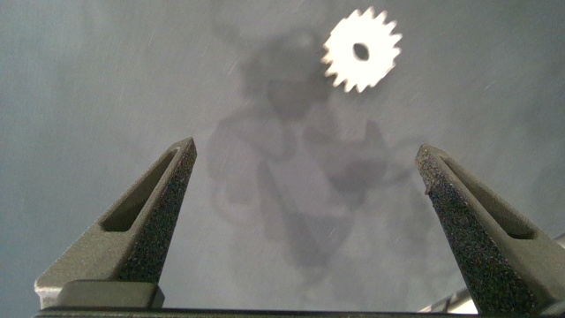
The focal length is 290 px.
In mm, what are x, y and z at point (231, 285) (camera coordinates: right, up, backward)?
(-45, -112, -253)

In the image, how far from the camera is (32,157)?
0.21m

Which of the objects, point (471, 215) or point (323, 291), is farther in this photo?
point (323, 291)

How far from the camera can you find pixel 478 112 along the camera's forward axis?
21.0 cm

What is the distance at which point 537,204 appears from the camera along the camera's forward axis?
236 millimetres

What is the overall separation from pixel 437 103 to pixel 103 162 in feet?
0.82

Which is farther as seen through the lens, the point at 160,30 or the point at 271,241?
the point at 271,241

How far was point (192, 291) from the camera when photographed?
0.832 ft

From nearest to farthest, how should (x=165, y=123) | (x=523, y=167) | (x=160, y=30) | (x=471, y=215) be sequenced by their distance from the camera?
1. (x=471, y=215)
2. (x=160, y=30)
3. (x=165, y=123)
4. (x=523, y=167)

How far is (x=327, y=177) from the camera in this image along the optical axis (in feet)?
0.73

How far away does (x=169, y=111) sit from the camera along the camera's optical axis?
202 mm

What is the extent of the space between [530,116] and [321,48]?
16.5 centimetres

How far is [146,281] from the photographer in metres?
0.08

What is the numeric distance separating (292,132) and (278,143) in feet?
0.04

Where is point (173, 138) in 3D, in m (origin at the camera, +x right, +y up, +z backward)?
(-0.079, 0.015, -0.208)

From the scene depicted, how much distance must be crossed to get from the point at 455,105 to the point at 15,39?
30.2cm

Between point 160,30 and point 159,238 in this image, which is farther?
point 160,30

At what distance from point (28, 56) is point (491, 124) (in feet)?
1.07

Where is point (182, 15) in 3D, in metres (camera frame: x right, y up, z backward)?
(-0.064, 0.092, -0.182)

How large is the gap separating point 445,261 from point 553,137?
12.9 centimetres

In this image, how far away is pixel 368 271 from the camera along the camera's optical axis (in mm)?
252

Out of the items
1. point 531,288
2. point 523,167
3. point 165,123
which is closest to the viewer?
point 531,288

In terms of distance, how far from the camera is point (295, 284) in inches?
10.01
